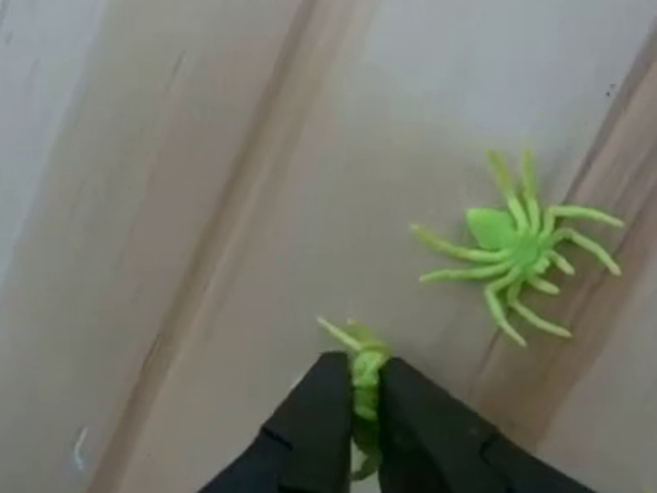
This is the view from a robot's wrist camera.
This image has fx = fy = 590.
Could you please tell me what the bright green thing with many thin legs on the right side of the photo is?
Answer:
It is a toy spider.
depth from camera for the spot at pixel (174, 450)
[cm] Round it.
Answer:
Seen from the camera, the spot at pixel (174, 450) lies at a depth of 11 cm.
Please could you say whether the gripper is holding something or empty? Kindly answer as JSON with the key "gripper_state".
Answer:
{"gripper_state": "holding something"}
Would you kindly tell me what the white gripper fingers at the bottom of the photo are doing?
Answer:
The fingers are black, not white, and are holding something green.
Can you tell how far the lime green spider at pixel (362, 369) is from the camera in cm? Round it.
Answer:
Relative to the camera, the lime green spider at pixel (362, 369) sits at a depth of 10 cm.
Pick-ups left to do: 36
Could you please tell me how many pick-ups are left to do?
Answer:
36 pick-ups
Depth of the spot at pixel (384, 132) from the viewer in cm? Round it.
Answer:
Seen from the camera, the spot at pixel (384, 132) lies at a depth of 10 cm.
